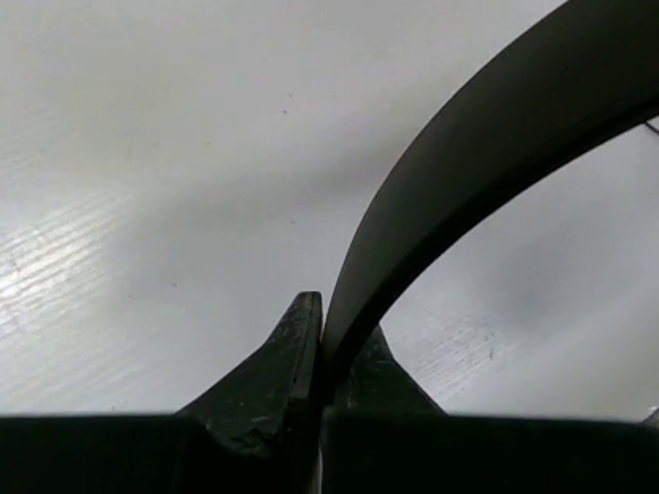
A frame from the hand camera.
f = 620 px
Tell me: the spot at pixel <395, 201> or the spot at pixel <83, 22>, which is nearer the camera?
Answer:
the spot at pixel <395, 201>
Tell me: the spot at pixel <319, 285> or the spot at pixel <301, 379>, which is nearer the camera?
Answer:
the spot at pixel <301, 379>
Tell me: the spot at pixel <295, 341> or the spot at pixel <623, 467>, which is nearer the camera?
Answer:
the spot at pixel <623, 467>
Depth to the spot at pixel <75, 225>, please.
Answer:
approximately 32.5 cm
